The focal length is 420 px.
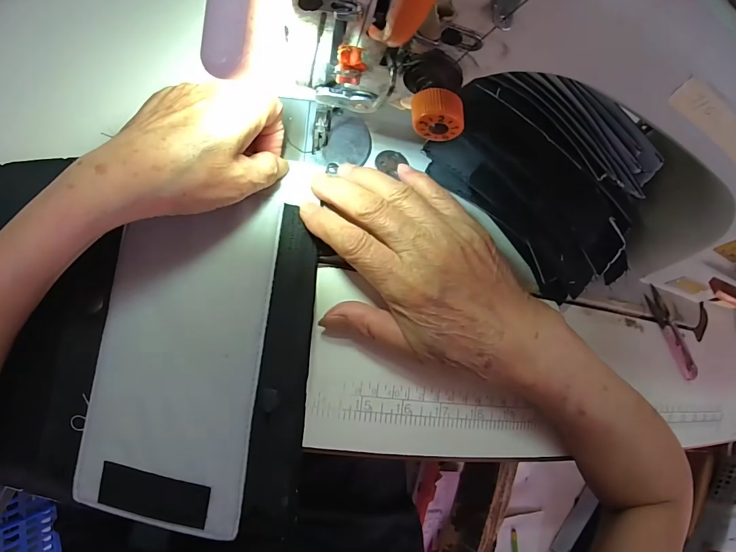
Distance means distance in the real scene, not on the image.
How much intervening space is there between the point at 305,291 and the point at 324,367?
44 millimetres

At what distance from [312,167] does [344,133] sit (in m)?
0.037

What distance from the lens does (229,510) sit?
0.182 meters

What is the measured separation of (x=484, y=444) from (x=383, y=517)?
212 mm

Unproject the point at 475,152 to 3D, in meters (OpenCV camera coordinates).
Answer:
(0.073, -0.081, 0.263)

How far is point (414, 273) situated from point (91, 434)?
0.191 m

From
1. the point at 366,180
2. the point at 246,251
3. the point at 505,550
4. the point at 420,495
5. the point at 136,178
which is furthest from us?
the point at 420,495

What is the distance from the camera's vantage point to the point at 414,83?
15.3cm

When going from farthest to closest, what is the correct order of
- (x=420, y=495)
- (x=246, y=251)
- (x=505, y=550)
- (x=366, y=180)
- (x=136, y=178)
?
(x=420, y=495), (x=505, y=550), (x=366, y=180), (x=246, y=251), (x=136, y=178)

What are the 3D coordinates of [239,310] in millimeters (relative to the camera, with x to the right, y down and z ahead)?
(-68, 18, 215)

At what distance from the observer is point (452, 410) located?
0.247 m

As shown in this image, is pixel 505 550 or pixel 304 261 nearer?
pixel 304 261

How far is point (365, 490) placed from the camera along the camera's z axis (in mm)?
388

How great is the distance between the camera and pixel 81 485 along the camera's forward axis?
0.160 m

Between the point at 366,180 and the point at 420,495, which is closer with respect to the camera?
the point at 366,180

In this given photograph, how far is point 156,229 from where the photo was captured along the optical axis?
21.4cm

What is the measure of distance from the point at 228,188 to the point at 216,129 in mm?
30

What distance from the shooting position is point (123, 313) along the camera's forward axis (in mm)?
197

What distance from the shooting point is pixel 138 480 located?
171mm

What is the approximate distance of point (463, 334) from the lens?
0.216m

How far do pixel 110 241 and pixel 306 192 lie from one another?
0.394ft

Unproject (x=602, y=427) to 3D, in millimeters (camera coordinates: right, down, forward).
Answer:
(156, 87, 224)

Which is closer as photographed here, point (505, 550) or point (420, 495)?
point (505, 550)
